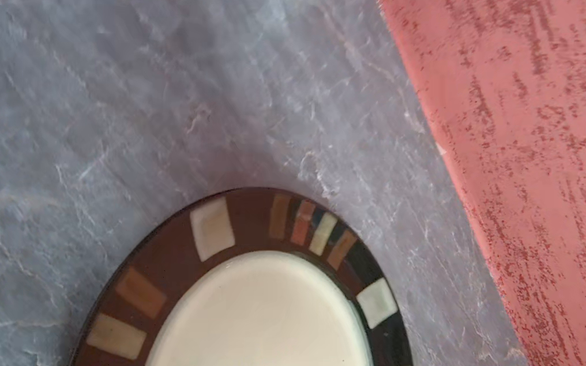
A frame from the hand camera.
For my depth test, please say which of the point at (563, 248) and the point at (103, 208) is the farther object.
The point at (563, 248)
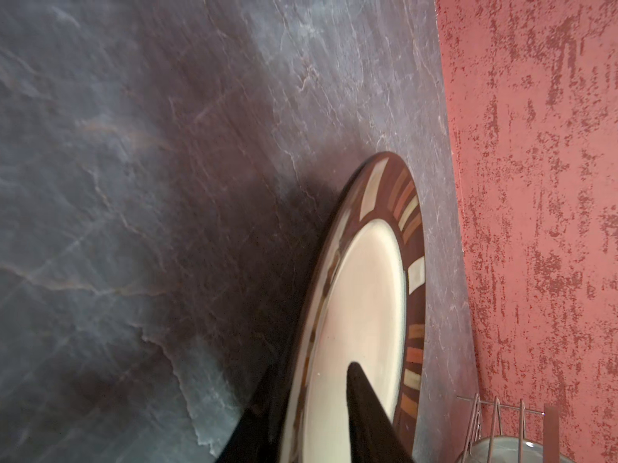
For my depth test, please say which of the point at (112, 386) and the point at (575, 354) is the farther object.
The point at (575, 354)
